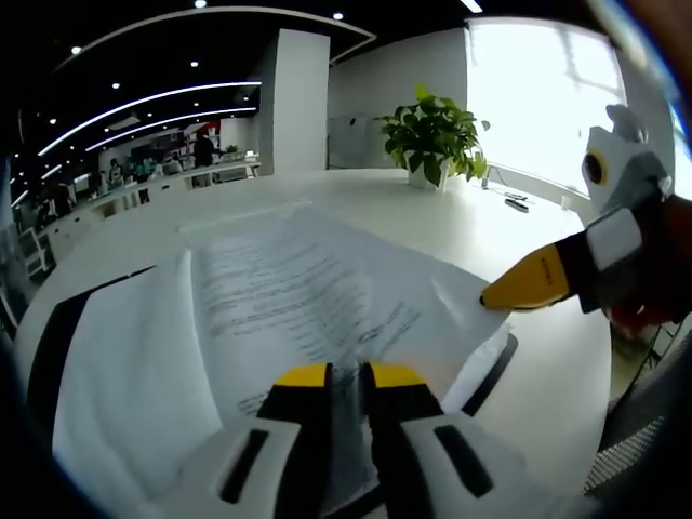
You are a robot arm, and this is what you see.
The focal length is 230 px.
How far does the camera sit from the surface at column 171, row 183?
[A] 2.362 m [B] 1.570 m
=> B
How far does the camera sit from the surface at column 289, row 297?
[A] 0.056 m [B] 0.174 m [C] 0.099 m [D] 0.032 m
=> B
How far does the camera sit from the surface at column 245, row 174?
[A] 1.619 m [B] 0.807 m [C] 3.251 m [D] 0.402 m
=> C
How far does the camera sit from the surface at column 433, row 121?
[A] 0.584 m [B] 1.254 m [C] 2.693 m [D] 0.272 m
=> A
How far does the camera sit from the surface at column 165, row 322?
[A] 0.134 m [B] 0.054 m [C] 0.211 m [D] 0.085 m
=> A
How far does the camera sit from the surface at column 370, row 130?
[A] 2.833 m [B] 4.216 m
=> A
